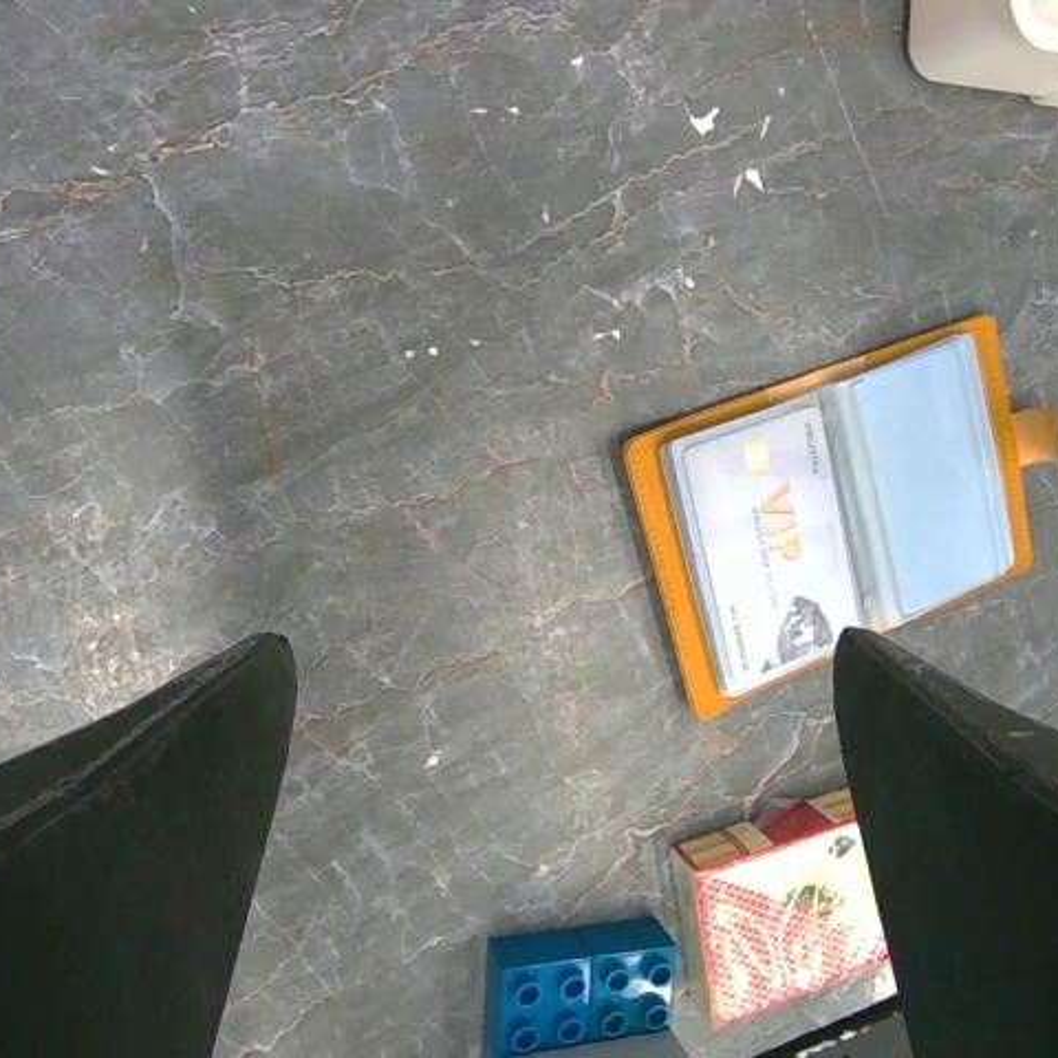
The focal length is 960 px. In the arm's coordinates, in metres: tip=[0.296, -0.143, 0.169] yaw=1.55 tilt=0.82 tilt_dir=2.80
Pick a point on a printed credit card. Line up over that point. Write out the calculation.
Printed credit card: at (781, 605)
Going straight down, the gripper lands at: (402, 536)
Error right in the picture ~ 0.130 m
Error up in the picture ~ -0.028 m
Picture right, in the arm's axes = (cos(yaw), sin(yaw)) = (cos(1.55), sin(1.55)) = (0.021, 1.000)
Picture up, in the arm's axes = (-sin(yaw), cos(yaw)) = (-1.000, 0.021)
Move = error right * picture right + error up * picture up = 0.130 * (0.021, 1.000) + (-0.028) * (-1.000, 0.021) = (0.031, 0.129) m
New position = tip + move = (0.296, -0.143) + (0.031, 0.129) = (0.327, -0.014) m
Length of the move = sqrt(0.031**2 + 0.129**2) = 0.133 m
Lined up to begin with (within 0.02 m)? 0.133 >= 0.02, so no
